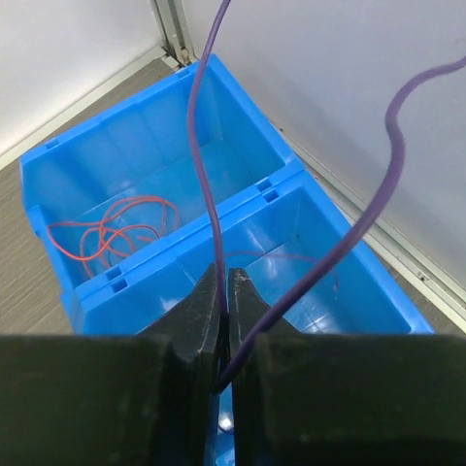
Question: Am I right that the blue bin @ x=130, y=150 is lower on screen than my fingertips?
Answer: No.

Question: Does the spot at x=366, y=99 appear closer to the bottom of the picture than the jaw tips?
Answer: No.

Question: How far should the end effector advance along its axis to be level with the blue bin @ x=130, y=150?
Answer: 234 mm.

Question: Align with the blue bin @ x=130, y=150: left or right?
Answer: Left.

